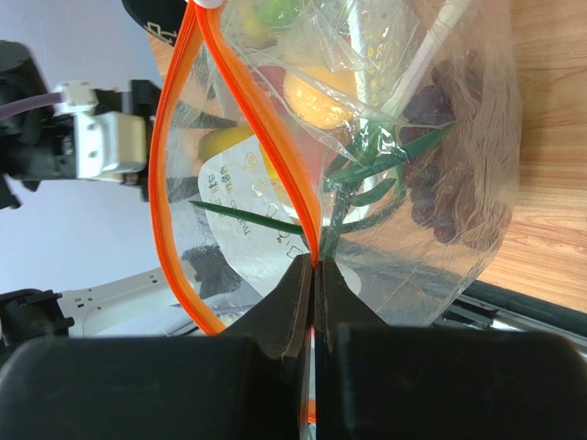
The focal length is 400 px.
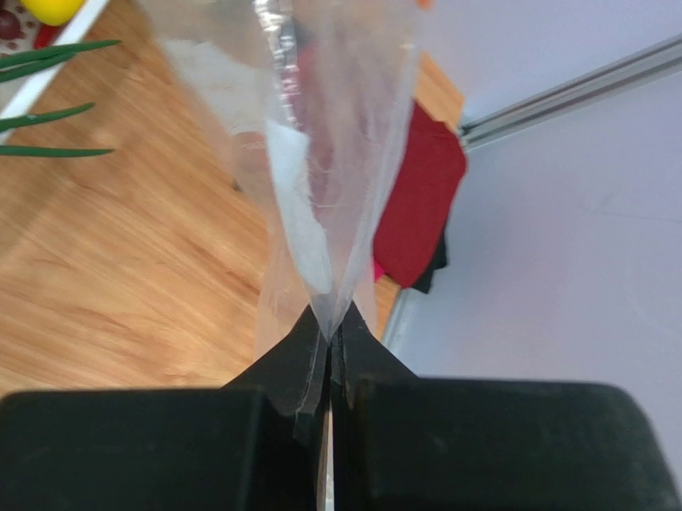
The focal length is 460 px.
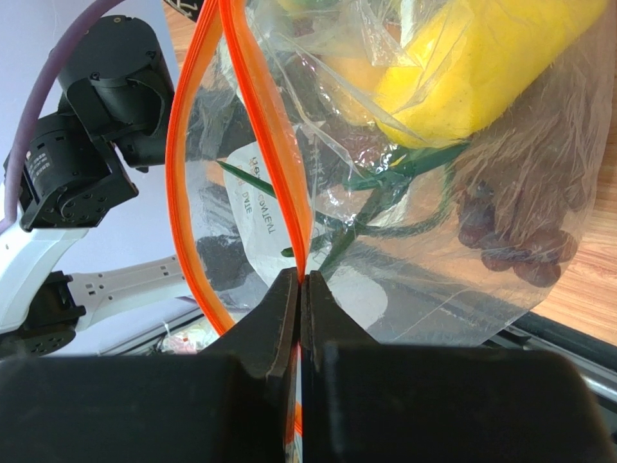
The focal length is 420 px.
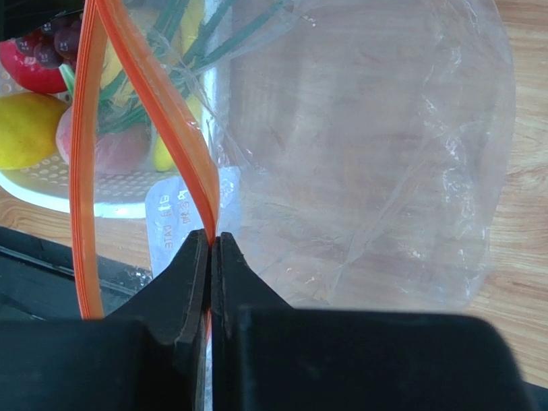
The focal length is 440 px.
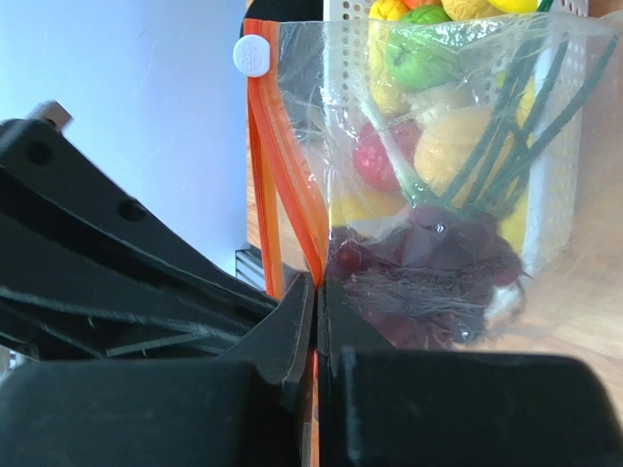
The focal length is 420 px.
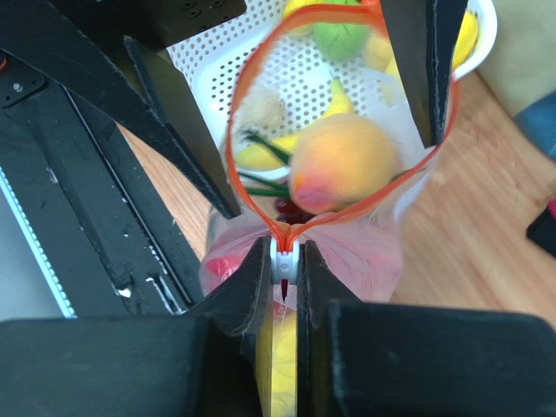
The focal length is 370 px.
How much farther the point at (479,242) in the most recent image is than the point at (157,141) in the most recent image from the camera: 300 millimeters.
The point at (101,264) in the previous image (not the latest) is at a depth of 142 millimeters.
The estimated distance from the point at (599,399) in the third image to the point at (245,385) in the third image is 393 millimeters.
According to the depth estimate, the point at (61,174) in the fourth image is 371 millimeters from the camera.
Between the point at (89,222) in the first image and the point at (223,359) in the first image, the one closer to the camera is the point at (223,359) in the first image.
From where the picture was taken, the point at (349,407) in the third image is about 32 millimeters away.
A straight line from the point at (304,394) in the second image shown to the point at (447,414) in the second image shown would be 45 millimeters long.
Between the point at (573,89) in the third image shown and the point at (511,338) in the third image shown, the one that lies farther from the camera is the point at (511,338) in the third image shown.
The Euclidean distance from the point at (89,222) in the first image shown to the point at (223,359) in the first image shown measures 934 millimeters.
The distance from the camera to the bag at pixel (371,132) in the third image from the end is 349 millimeters.
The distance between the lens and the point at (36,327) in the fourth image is 32 millimeters.
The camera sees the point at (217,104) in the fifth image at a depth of 869 millimeters.
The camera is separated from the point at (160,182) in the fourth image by 343 millimeters.
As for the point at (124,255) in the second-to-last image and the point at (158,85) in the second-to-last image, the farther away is the point at (158,85) in the second-to-last image.
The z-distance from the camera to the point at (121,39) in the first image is 813 millimeters.
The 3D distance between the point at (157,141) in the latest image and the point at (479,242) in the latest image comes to 412 millimeters.
